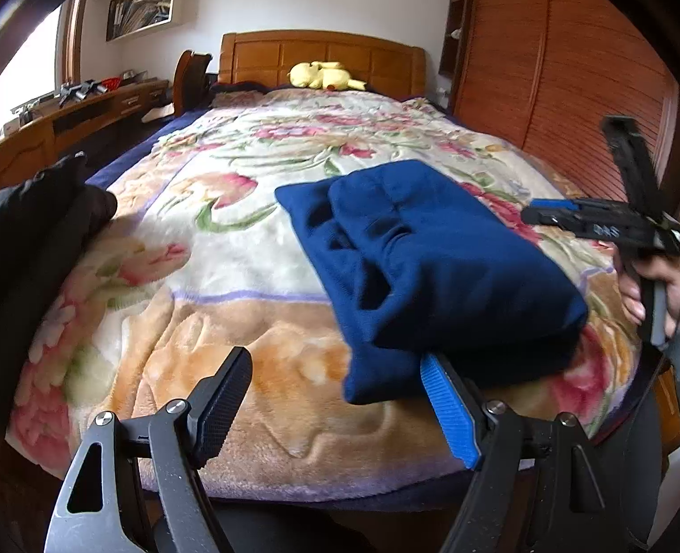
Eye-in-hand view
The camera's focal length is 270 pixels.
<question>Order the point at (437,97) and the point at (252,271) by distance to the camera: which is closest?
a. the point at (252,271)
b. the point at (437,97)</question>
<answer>a</answer>
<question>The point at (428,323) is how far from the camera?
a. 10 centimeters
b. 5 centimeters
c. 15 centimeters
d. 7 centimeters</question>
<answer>a</answer>
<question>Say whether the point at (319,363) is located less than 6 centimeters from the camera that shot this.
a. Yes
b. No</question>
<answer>b</answer>
